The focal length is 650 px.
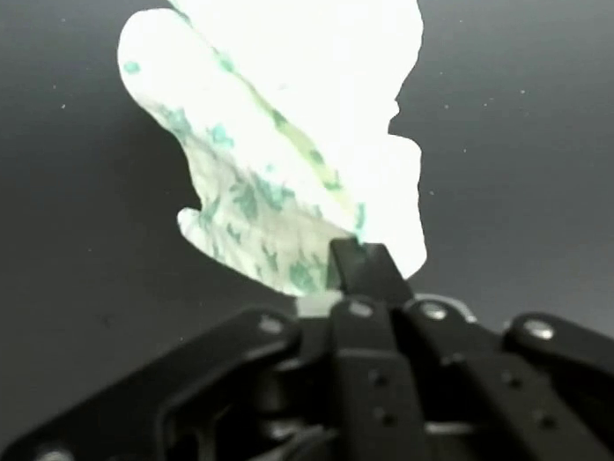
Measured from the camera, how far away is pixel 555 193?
0.455m

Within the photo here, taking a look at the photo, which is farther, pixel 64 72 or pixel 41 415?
pixel 41 415

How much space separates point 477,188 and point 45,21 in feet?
0.978

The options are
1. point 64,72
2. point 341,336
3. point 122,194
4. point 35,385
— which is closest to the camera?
point 341,336

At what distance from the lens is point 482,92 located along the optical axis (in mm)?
429

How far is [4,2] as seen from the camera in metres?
0.373

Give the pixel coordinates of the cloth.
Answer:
(304, 60)

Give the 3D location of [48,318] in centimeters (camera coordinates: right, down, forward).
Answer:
(-17.8, 6.1, 43.2)

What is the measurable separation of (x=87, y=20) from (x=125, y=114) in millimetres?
61

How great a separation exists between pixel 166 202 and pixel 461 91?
20.5 centimetres

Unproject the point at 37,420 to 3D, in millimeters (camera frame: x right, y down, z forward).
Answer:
(-194, 136, 452)

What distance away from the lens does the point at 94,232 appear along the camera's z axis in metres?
0.420

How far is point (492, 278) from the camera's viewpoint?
18.39 inches

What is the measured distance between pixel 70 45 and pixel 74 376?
0.746ft

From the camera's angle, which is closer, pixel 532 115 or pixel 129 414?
pixel 129 414

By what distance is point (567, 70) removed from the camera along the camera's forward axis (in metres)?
0.432

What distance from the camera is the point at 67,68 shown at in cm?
38.8

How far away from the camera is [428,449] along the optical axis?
0.085 m
